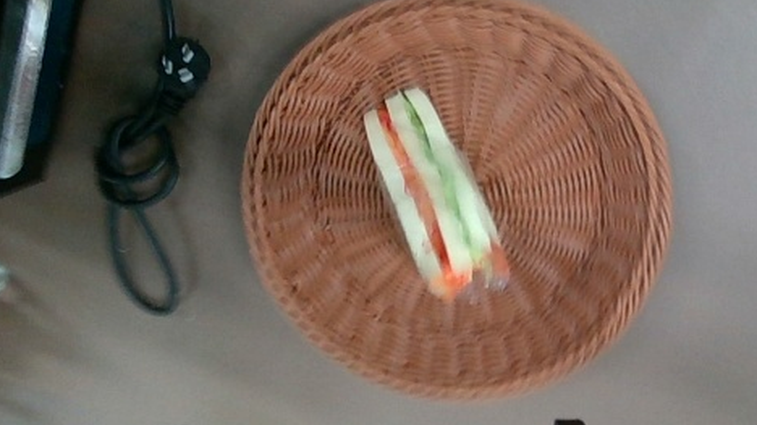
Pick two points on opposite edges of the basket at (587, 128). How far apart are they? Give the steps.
Actual size: about 29.6 cm
Edges: (241, 194), (672, 194)
Size in pixels = 672 - 241 = 431 px
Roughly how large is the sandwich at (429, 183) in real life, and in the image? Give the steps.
Actual size: about 13.9 cm
Edges: (394, 95), (470, 282)
Size in pixels = sqrt((470 - 394)^2 + (282 - 95)^2) = 202 px
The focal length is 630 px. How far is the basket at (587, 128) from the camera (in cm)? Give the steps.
Distance = focal length * actual size / size in pixels = 630 * 29.6 / 431 = 43.3 cm
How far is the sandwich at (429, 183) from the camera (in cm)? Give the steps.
Distance = focal length * actual size / size in pixels = 630 * 13.9 / 202 = 43.4 cm
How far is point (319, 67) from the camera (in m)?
0.41
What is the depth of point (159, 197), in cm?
47.0
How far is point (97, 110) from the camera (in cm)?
47.2
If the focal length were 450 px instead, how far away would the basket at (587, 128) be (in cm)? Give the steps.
Distance = focal length * actual size / size in pixels = 450 * 29.6 / 431 = 30.9 cm
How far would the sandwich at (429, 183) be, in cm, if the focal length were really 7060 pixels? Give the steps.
Distance = focal length * actual size / size in pixels = 7060 * 13.9 / 202 = 485.8 cm
